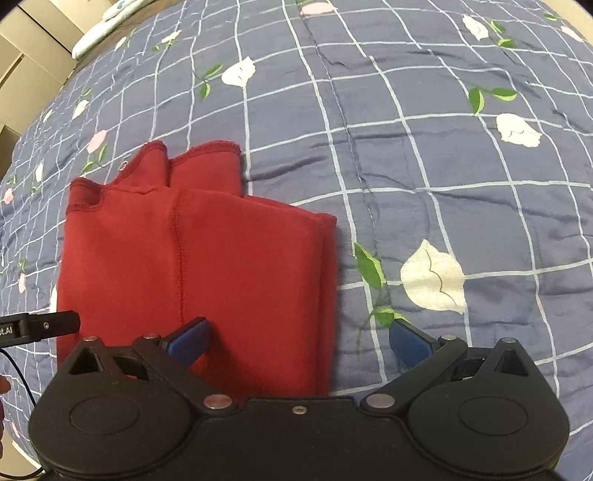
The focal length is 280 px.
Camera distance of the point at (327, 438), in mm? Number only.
46
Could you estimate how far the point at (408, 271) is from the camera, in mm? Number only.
165
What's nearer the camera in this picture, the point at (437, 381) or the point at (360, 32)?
point at (437, 381)
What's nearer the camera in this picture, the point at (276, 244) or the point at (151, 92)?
point at (276, 244)
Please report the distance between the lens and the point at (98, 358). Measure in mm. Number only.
66
